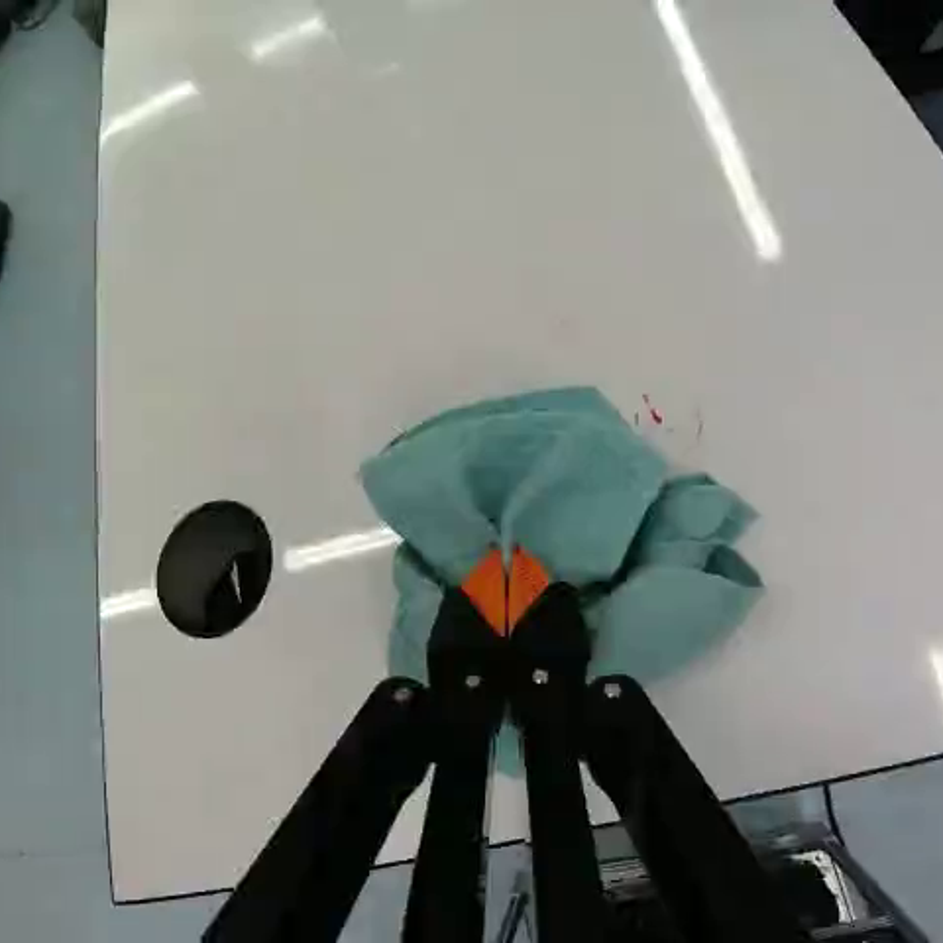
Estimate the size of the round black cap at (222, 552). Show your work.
Physical size ≈ 8.6 cm
Edges: (182, 633), (245, 508)
Apparent size = √((245 - 182)² + (633 - 508)²) = 140 px
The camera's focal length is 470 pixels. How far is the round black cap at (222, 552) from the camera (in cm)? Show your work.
Depth = focal length × physical size / apparent size = 470 × 8.6 / 140 = 28.9 cm
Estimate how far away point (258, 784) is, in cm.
26.1
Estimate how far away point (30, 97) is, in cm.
186.7
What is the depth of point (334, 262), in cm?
33.2
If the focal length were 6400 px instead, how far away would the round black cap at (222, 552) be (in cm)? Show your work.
Depth = focal length × physical size / apparent size = 6400 × 8.6 / 140 = 393.1 cm
